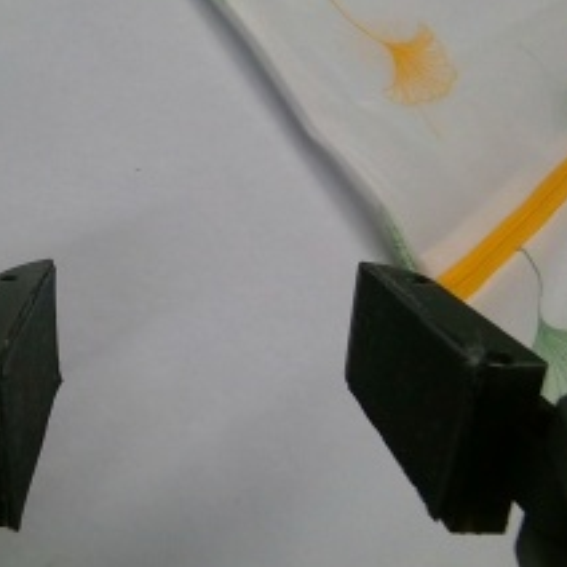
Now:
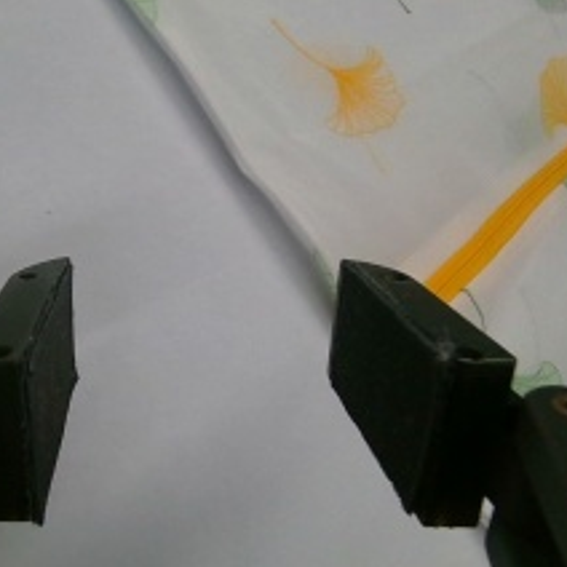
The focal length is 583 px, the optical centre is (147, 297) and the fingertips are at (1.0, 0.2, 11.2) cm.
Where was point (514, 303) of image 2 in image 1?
out of view
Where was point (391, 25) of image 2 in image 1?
[441, 3]
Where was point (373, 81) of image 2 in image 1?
[425, 55]
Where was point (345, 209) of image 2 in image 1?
[407, 170]
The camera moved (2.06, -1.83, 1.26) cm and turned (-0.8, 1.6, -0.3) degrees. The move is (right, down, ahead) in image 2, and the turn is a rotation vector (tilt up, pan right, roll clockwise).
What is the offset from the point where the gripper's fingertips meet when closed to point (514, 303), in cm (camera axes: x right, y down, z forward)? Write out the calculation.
Same point in image 1: out of view, so can't triangulate
Estimated depth: about 22.6 cm
Right of the camera: about 14.4 cm
Down from the camera: about 0.2 cm
From the fingertips = (right, down, depth) - fingertips = (14.4, 0.2, 22.6) - (1.0, 0.2, 11.2) = (13.4, 0.0, 11.4) cm
If I closed now, would that point be between the fingertips? no
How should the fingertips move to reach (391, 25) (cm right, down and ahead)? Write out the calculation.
Same point in image 1: (441, 3)
Lens distortion: small
Without the rotation = (441, 3) rotated by (0.8, -1.6, 0.3) degrees = (424, -2)
Disparity in x = 424 - 391 = 33 px
Pixels from centre = 424 - 147 = 277 px
Depth = (focal length * move right - pixels from centre * move ahead) / disparity = (583 * 2.06 - 277 * 1.26) / 33 = (1200.98 - 349.02) / 33 = 851.96 / 33 = 25.8 cm
Right of the camera: about 10.9 cm
Down from the camera: about -12.2 cm
From the fingertips = (right, down, depth) - fingertips = (10.9, -12.2, 25.8) - (1.0, 0.2, 11.2) = (9.9, -12.4, 14.6) cm
If I closed now, would that point be between the fingertips? no
